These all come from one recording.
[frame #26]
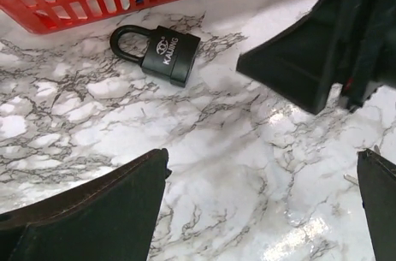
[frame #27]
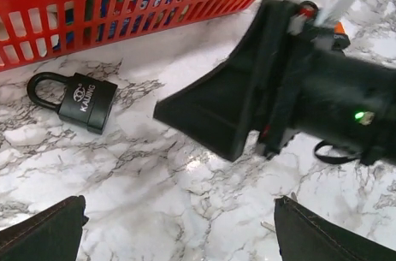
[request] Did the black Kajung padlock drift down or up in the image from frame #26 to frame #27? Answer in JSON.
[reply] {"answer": "down"}
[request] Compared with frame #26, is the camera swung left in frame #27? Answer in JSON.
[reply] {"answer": "no"}
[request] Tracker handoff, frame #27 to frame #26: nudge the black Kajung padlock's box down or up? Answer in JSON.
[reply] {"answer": "up"}
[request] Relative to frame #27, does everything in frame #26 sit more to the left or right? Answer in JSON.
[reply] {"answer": "right"}
